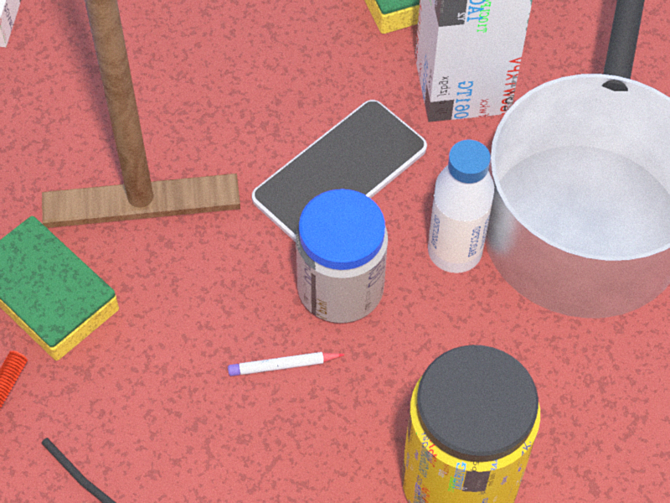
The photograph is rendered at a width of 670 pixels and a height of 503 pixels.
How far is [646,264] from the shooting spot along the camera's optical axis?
3.466 feet

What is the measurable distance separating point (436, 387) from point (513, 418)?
5.4 centimetres

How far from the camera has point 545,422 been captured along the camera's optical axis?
1080 millimetres

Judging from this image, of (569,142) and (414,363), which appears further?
(569,142)

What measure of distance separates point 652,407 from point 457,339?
157mm

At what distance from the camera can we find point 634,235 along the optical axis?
1.159m

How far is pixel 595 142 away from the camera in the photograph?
47.16 inches

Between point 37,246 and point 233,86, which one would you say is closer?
point 37,246

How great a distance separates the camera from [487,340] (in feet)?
3.656

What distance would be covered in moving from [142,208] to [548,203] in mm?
331

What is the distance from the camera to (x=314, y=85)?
123.8 centimetres

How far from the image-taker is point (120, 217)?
1161mm

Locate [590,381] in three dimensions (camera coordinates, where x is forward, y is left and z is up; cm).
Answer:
(109.7, -19.6, -10.0)

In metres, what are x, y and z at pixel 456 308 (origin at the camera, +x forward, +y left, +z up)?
(1.128, -0.096, -0.045)

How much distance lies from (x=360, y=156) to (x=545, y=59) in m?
0.197

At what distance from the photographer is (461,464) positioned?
3.036 feet

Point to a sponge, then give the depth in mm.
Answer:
[50,289], 1102 mm

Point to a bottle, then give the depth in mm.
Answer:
(461,208), 1064 mm

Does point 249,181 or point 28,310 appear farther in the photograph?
point 249,181
